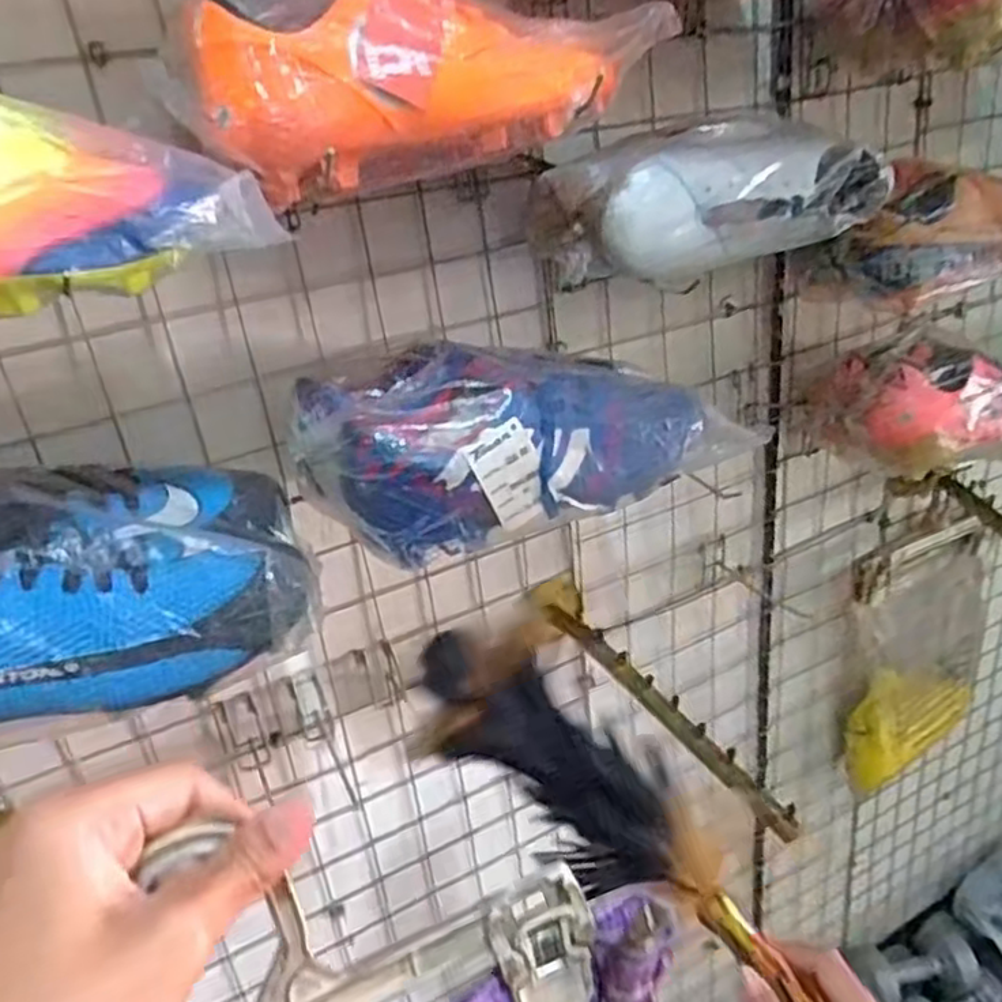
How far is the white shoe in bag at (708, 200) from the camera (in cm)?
58.4
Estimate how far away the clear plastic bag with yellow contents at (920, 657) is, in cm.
106.9
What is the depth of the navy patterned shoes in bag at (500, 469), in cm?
53.5
